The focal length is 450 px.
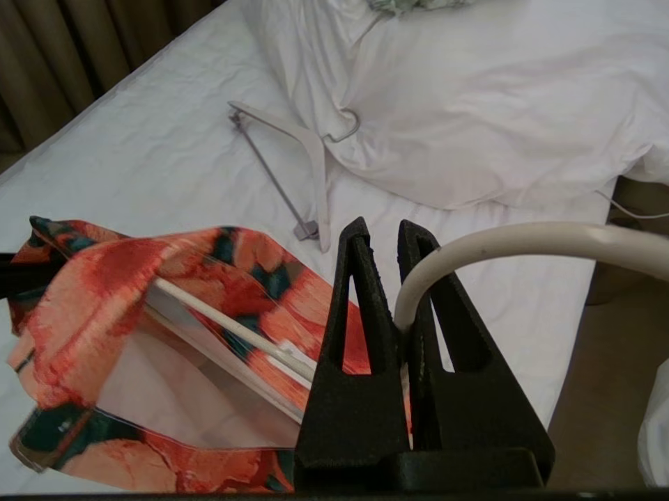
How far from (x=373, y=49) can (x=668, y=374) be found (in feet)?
3.45

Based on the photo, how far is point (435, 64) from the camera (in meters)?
0.86

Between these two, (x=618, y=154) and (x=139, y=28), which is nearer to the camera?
(x=618, y=154)

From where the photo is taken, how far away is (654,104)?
0.94 meters

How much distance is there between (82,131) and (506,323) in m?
1.00

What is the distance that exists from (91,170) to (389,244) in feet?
2.13

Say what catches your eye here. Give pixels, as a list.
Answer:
- thicker white hanger (315,150)

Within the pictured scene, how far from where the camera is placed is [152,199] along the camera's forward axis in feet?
3.13

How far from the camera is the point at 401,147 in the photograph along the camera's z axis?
3.105 ft

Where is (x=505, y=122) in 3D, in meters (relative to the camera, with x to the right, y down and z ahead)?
(0.341, -0.255, 0.880)

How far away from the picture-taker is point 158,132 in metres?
1.04

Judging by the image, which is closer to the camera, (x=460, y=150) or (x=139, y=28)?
(x=460, y=150)

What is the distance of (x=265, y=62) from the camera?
1.18 m

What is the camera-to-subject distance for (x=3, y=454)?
2.266 ft

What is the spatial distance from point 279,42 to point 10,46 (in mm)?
882

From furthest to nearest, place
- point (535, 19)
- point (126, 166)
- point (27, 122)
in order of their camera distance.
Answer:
point (27, 122) > point (126, 166) > point (535, 19)

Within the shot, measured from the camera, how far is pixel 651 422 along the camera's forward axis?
3.371 ft

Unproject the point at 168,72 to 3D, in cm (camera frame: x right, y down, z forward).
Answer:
(-41.0, -44.3, 113.3)
